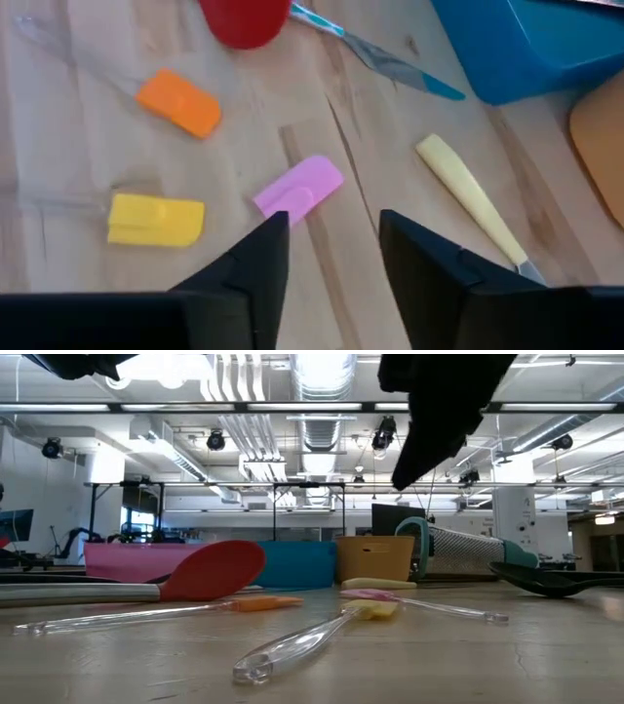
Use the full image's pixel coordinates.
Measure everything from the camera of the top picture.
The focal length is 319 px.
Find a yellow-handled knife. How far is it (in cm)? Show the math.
Position in the image: (469, 195)
Edges: (474, 220), (493, 204)
Size in the image = sqrt((493 - 474)^2 + (220 - 204)^2) = 25 px
Physical size ≈ 1.7 cm
Depth = focal length * physical size / size in the image = 319 * 1.7 / 25 = 21.7 cm
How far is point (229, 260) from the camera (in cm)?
7.0
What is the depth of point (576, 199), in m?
0.239
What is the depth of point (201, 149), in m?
0.226
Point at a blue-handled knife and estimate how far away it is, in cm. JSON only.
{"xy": [390, 58], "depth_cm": 25.8}
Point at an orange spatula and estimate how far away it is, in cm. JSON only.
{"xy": [178, 101], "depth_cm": 22.8}
